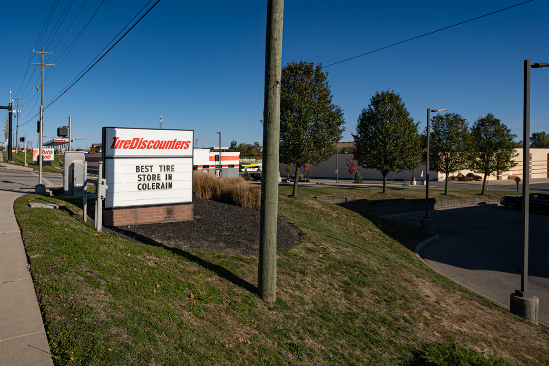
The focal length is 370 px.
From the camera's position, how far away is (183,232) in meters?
11.2

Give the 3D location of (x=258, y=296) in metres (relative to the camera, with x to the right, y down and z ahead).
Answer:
(-0.31, 2.25, 7.32)

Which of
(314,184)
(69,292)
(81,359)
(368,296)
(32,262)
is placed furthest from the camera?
(314,184)

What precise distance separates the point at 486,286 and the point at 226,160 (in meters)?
30.9

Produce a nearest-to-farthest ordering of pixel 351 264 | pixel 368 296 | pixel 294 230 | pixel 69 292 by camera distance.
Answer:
pixel 69 292 → pixel 368 296 → pixel 351 264 → pixel 294 230

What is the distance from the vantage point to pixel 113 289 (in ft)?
18.8

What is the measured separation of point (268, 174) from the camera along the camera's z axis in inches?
275

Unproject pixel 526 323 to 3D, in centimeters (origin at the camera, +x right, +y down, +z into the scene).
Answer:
(648, 362, 969)

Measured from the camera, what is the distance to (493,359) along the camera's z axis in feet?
22.6

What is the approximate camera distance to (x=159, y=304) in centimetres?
580

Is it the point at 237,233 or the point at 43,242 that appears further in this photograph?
the point at 237,233

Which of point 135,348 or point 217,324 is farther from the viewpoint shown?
point 217,324

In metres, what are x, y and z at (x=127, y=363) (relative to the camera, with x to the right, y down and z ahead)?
(-1.63, 1.98, 4.02)

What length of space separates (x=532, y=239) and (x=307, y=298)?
2021 centimetres

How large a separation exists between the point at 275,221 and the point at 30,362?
4.35 meters

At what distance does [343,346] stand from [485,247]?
54.5 feet

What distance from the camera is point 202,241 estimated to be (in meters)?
10.5

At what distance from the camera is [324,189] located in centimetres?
3433

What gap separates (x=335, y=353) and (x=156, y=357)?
3171 millimetres

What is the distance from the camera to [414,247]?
60.7ft

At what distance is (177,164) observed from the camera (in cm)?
1259

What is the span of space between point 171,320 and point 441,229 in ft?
75.4

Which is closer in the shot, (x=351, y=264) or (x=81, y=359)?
(x=81, y=359)
